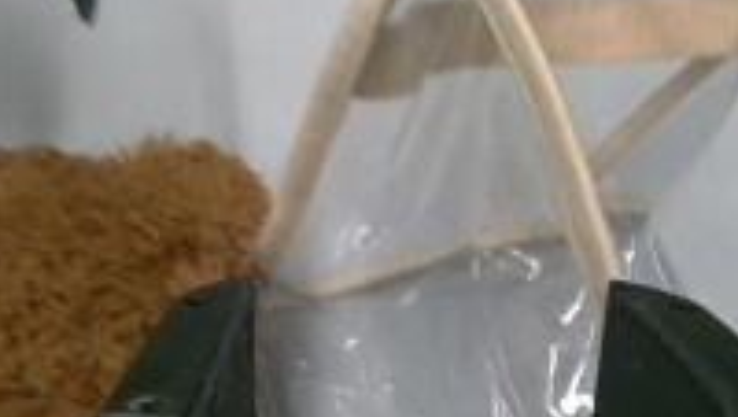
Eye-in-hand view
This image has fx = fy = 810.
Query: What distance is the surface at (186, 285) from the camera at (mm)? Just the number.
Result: 243
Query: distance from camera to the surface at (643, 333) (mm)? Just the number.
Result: 87
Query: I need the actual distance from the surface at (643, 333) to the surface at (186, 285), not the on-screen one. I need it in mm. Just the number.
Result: 178
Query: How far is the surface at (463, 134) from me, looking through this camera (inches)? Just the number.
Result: 16.4
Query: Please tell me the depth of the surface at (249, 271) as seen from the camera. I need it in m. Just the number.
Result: 0.272
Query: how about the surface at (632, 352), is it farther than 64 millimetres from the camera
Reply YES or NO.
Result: YES
